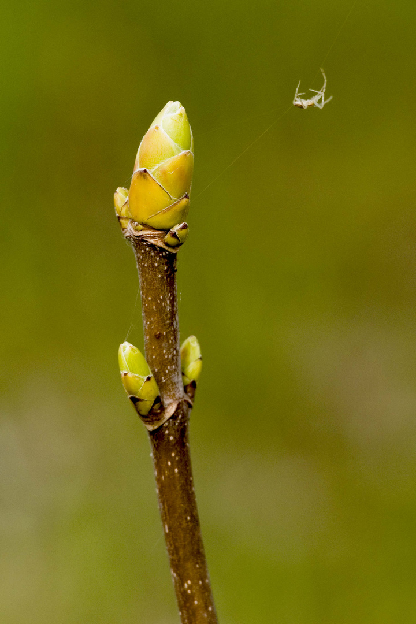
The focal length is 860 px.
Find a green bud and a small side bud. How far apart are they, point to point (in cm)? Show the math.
Green bud: at (163, 170), depth ≈ 8.3 cm
Small side bud: at (138, 379), depth ≈ 8.9 cm
Offset across the image ≈ 2.1 cm
Depth offset = 8.9 - 8.3 = 0.6 cm
Distance = √(offset across the image² + depth offset²) = √(2.1² + 0.6²) = 2.2 cm
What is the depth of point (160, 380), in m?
0.092
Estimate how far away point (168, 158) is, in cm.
8.3
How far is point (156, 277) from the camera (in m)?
0.089
